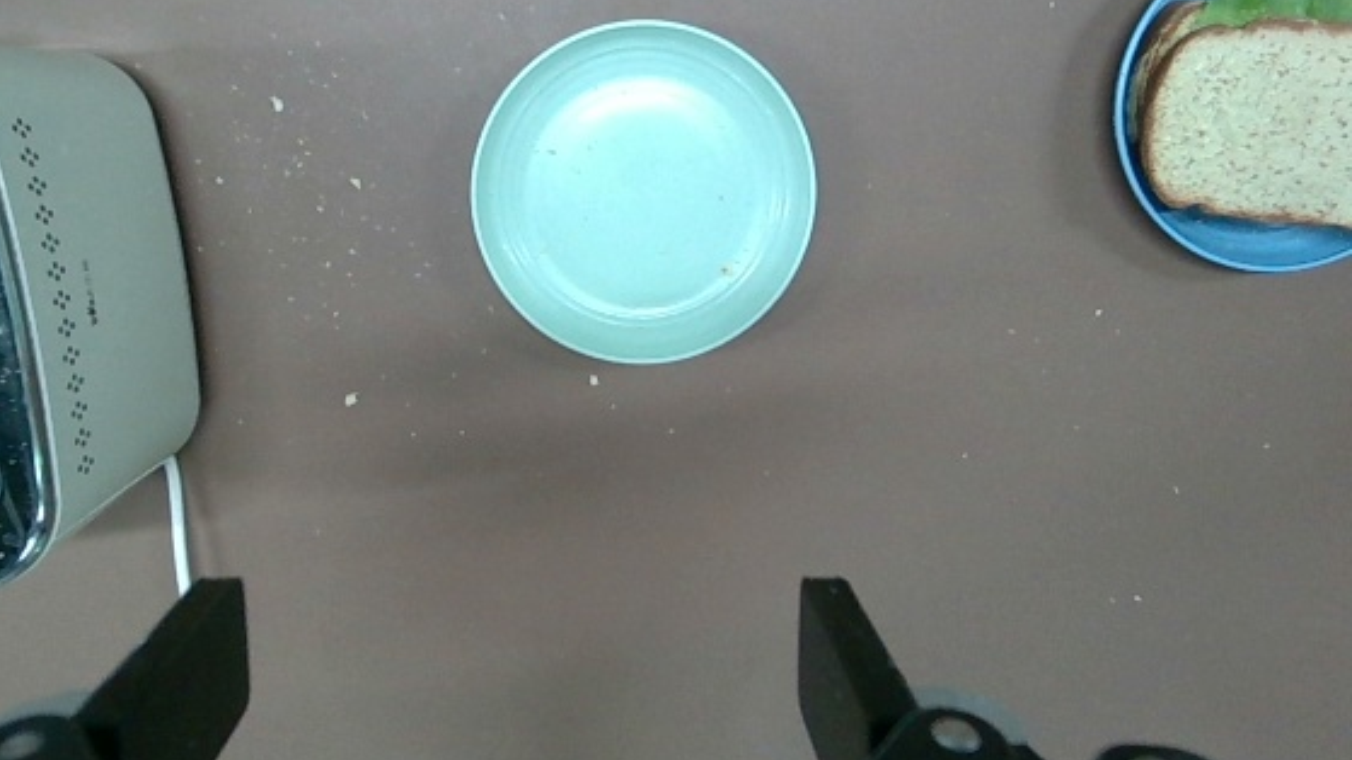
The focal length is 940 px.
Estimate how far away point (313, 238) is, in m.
0.563
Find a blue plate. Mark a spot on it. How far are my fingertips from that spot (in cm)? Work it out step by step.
Where the fingertips would meet: pixel (526, 597), depth ≈ 16.4 cm
Blue plate: pixel (644, 160), depth ≈ 55.0 cm
Forward = object depth - fingertip depth = 55.0 - 16.4 = 38.6 cm
Right of the fingertips ≈ 4.5 cm
Down from the fingertips ≈ -11.0 cm
Distance = √(forward² + right² + down²) = √(38.6² + 4.5² + (-11.0)²) = 40.4 cm
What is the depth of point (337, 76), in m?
0.549
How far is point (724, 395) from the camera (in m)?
0.577
